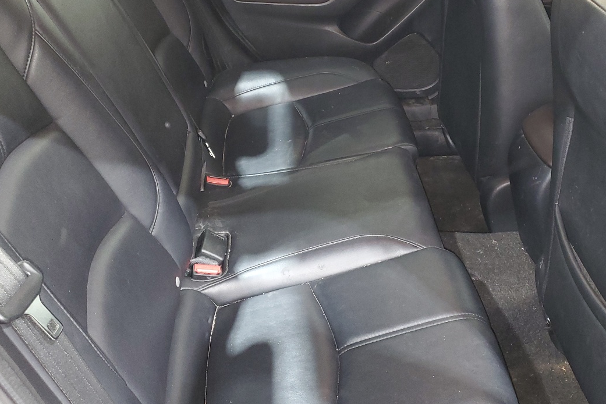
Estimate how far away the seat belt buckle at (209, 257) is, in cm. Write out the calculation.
Endpoints: (209, 229), (209, 277)
Physical span ≈ 8.9 cm
Span in pixels = 277 - 229 = 48 px
Focal length ≈ 700 px
Depth = focal length * physical span / span in pixels = 700 * 8.9 / 48 = 129.8 cm
